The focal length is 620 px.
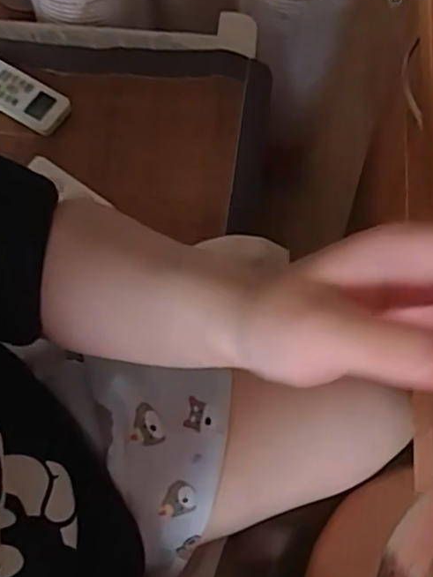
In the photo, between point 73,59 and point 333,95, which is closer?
point 73,59

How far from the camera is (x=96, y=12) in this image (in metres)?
0.900

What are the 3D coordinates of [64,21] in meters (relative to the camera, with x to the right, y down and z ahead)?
(-0.203, -0.355, 0.905)

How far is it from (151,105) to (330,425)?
0.455m

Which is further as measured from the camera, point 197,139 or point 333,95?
point 333,95

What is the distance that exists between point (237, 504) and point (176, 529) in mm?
70

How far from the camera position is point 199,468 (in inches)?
19.57

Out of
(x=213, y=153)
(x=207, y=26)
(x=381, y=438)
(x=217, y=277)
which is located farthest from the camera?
(x=207, y=26)

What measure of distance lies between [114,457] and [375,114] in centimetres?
68.4

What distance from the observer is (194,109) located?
0.783 meters

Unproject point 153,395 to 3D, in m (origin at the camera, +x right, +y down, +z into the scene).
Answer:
(-0.050, 0.087, 0.496)

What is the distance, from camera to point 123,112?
0.798 metres

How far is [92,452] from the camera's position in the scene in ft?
1.566

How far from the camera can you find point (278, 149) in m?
1.030

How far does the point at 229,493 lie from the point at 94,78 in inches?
21.08

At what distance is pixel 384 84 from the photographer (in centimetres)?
91.4

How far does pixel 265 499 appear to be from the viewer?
553 millimetres

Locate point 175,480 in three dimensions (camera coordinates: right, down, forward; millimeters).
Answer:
(-33, 156, 493)

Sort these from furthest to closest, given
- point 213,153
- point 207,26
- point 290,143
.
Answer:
point 290,143, point 207,26, point 213,153

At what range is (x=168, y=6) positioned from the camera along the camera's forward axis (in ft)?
2.935

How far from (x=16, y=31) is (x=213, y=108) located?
292mm

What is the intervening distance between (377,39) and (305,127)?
0.172m
